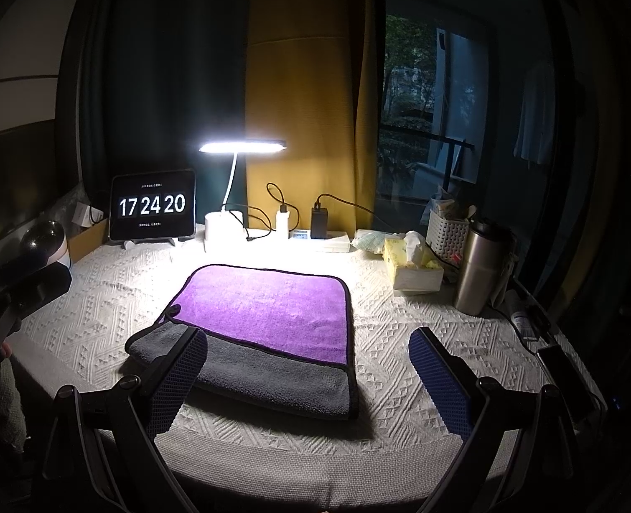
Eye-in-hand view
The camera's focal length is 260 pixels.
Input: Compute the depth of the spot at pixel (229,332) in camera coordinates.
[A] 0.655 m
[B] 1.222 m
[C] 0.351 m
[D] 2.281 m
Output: C
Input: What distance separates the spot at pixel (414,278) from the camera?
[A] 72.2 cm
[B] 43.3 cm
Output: B
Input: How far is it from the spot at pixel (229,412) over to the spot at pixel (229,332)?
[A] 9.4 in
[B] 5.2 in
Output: B
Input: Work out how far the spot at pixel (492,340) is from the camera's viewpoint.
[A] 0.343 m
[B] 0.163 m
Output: A
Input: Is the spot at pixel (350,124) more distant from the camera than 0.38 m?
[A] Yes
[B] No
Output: A
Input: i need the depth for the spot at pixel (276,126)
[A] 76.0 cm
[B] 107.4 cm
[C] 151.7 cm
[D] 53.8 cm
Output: D
